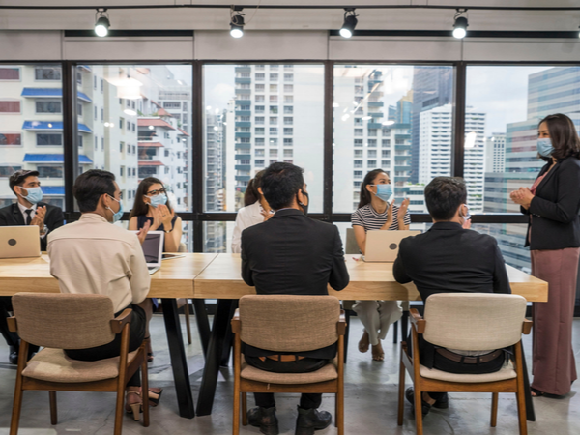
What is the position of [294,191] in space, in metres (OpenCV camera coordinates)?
(0.02, -0.12, 2.16)

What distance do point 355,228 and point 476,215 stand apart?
182 centimetres

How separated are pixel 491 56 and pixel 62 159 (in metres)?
4.48

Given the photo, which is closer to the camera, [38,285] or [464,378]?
[464,378]

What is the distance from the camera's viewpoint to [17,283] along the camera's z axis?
2.52 meters

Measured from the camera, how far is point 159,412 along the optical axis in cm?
268

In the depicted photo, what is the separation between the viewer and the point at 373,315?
333 cm

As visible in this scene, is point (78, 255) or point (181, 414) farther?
point (181, 414)

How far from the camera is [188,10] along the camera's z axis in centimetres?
445

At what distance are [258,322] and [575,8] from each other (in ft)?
14.6

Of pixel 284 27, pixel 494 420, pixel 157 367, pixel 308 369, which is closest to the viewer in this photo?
pixel 308 369

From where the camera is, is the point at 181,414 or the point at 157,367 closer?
the point at 181,414

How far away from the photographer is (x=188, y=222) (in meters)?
4.74

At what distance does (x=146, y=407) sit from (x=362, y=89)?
3.55 m

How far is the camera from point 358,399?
9.31ft

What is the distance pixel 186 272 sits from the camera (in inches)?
106

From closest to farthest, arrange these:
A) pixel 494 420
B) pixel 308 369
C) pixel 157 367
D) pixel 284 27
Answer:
pixel 308 369
pixel 494 420
pixel 157 367
pixel 284 27

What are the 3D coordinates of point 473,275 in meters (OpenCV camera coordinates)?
(0.85, 0.27, 2.12)

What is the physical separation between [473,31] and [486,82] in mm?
524

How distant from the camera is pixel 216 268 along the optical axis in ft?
9.25

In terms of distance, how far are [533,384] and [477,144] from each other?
8.49 ft

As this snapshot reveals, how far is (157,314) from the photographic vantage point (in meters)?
4.75

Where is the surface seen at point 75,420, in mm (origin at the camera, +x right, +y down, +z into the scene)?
(-1197, 1137, 2555)
